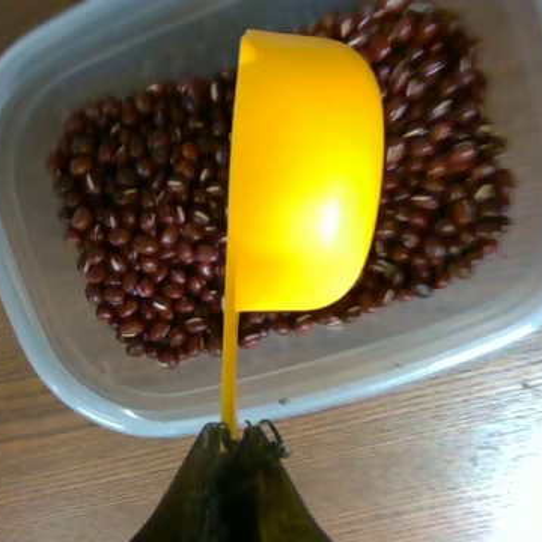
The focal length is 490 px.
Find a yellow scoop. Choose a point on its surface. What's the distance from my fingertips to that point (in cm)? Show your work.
Where the fingertips would meet: pixel (237, 449), depth ≈ 9.5 cm
Yellow scoop: pixel (307, 115), depth ≈ 10.3 cm
Forward = object depth - fingertip depth = 10.3 - 9.5 = 0.8 cm
Right of the fingertips ≈ 1.5 cm
Down from the fingertips ≈ -6.7 cm
Straight-line distance = √(forward² + right² + down²) = √(0.8² + 1.5² + (-6.7)²) = 6.9 cm
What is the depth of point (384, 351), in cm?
13.6
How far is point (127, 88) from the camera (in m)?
0.15
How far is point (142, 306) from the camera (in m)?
0.16
